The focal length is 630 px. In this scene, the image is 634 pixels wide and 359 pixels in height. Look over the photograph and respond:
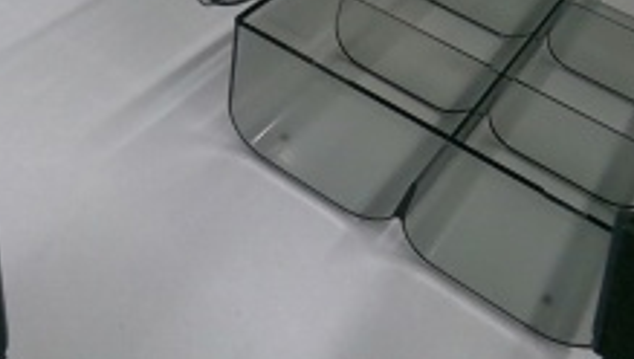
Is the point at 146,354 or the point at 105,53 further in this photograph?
the point at 105,53

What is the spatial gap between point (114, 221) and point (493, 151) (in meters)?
0.125

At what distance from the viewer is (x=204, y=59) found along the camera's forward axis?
22.4cm

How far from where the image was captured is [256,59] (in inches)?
6.60

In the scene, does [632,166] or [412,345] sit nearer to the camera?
[412,345]

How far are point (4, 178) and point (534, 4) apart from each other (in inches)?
8.71

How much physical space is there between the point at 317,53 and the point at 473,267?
0.302 ft

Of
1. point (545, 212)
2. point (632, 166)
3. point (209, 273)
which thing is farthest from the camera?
point (632, 166)

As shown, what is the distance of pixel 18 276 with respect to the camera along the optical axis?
6.09 inches

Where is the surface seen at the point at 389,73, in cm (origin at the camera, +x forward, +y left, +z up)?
(23.2, -2.5, 3.8)

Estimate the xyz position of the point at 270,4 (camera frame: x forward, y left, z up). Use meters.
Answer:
(0.175, 0.013, 0.049)

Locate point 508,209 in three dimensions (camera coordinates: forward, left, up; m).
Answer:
(0.153, -0.044, -0.007)

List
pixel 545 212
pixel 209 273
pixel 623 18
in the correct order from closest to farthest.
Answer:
pixel 545 212 → pixel 209 273 → pixel 623 18

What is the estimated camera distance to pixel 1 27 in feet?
0.700

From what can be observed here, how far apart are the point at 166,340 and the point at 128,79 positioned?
0.318 ft

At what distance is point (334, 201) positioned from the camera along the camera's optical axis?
0.190m

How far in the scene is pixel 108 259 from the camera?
6.45 inches

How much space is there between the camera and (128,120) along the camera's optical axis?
0.648 feet

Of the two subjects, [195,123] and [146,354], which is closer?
[146,354]

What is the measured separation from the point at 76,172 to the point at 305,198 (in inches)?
2.72

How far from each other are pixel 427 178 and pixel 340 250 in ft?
0.116

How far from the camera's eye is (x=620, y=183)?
0.720ft

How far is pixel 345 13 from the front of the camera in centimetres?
22.3
